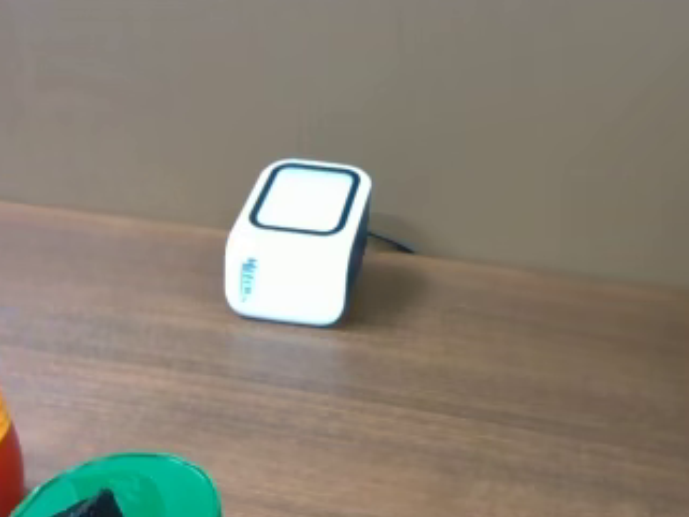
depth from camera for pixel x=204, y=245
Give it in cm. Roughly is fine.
That's 65 cm.
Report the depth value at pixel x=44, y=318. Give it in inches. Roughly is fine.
That's 21 in.
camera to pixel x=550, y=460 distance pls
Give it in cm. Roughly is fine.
Approximately 38 cm.
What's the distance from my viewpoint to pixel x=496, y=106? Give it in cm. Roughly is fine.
The camera is 57 cm from pixel x=496, y=106.
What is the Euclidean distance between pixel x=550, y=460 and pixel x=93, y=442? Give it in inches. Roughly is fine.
Straight line: 10 in.
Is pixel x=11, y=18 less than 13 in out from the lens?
No
